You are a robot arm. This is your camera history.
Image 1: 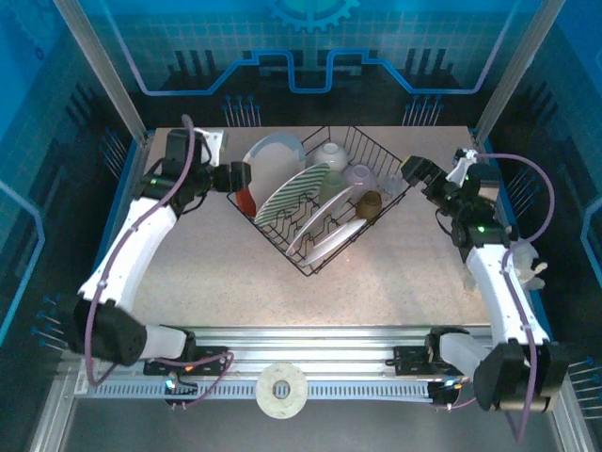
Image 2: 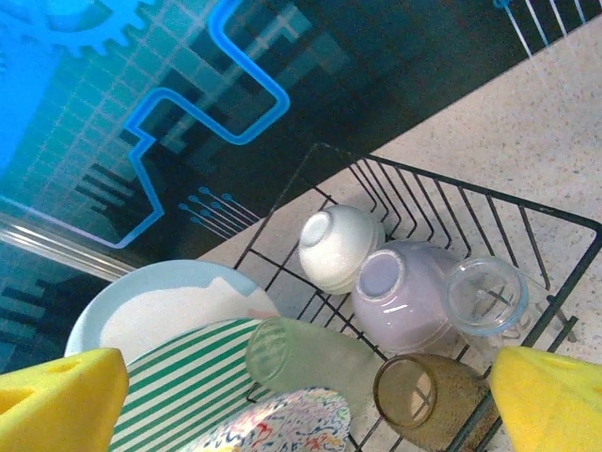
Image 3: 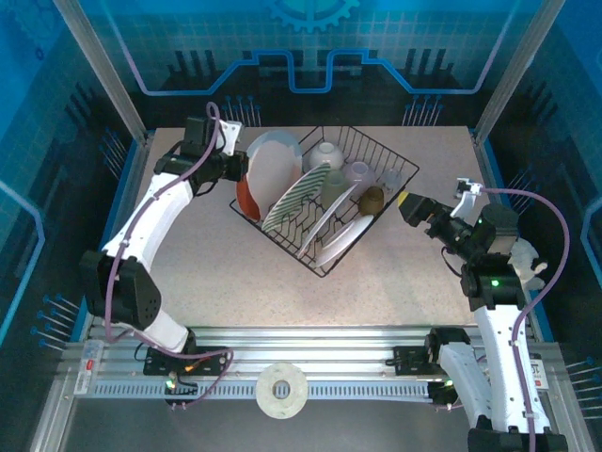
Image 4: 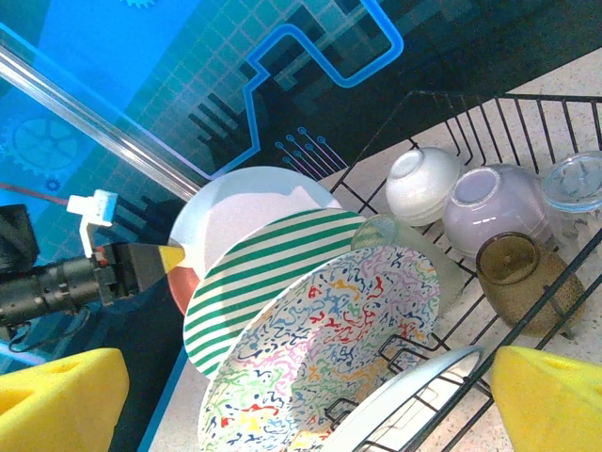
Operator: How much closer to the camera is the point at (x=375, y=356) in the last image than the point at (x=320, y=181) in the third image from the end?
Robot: 296 millimeters
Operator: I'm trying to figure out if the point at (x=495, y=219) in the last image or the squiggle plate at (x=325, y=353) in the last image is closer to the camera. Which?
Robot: the squiggle plate at (x=325, y=353) in the last image
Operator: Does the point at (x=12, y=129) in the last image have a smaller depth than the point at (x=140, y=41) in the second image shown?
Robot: no
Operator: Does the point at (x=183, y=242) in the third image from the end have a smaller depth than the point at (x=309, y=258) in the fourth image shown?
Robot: no
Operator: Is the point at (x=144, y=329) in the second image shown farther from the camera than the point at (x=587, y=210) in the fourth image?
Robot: yes
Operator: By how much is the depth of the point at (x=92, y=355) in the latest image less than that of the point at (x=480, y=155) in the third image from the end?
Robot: 341 millimeters
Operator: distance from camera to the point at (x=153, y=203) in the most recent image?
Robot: 945 millimeters
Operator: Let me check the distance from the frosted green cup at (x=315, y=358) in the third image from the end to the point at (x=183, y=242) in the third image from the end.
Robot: 592 millimeters
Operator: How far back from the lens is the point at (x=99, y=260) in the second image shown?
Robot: 890 millimeters
